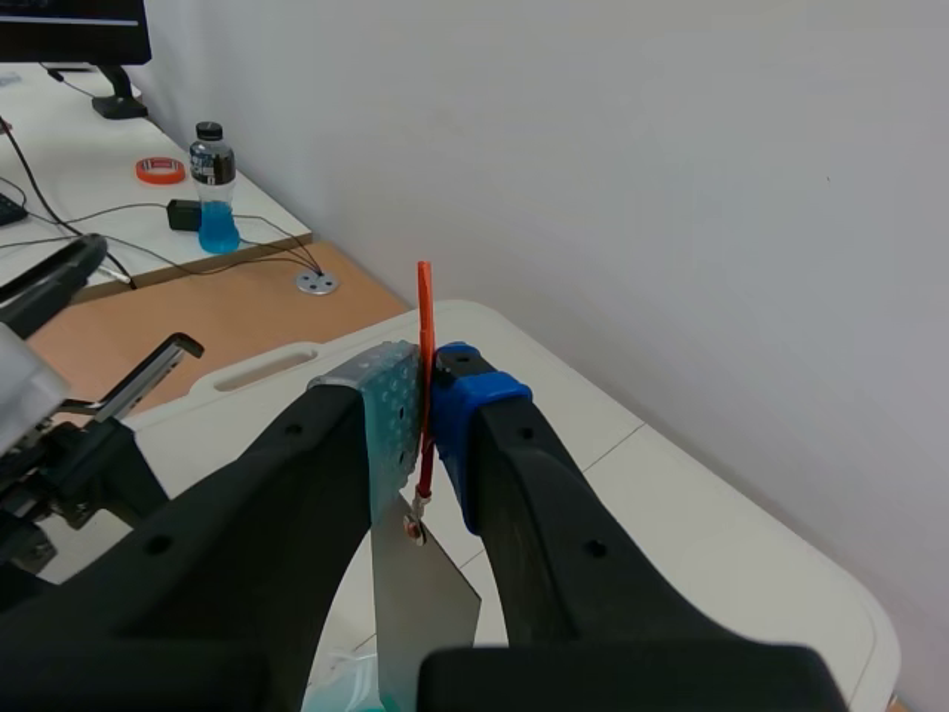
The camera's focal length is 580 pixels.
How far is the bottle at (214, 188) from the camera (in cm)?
100.1
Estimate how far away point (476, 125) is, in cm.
79.1
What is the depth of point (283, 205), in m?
1.225
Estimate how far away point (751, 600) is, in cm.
47.2
